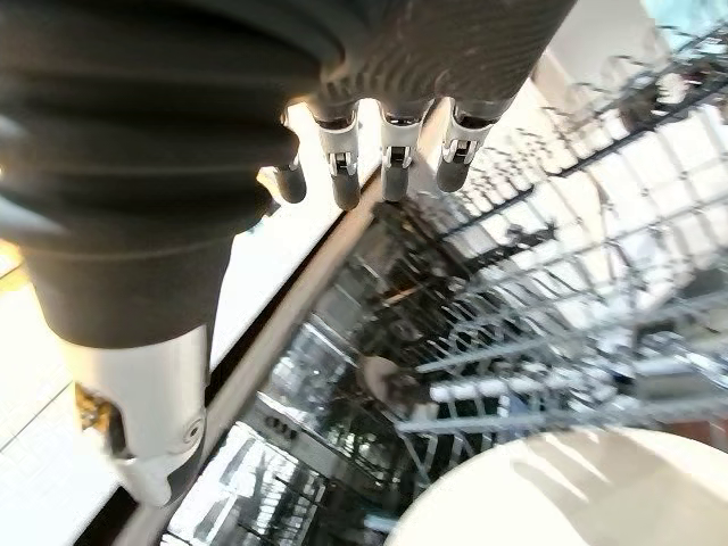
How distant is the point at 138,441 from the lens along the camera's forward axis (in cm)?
8.1

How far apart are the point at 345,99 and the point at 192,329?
6.8cm

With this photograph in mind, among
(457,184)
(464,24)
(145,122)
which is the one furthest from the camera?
(457,184)

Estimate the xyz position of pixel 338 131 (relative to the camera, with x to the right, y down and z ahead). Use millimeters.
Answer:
(-3, -65, 148)

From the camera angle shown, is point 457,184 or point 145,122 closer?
point 145,122

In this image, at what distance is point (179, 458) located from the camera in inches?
3.69

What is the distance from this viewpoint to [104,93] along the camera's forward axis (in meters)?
0.043

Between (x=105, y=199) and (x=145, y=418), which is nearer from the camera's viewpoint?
(x=105, y=199)

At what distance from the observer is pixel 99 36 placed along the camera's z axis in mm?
43

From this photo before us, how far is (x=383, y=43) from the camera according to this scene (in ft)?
0.235

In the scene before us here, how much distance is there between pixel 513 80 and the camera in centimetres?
8.8

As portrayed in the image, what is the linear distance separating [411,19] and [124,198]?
6.2 cm

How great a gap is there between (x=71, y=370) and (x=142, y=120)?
0.174ft

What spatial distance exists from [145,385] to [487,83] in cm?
10.2

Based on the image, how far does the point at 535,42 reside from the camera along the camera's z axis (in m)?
0.079

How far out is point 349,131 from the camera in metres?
0.151

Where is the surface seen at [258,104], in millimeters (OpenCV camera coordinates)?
(-14, -29, 57)
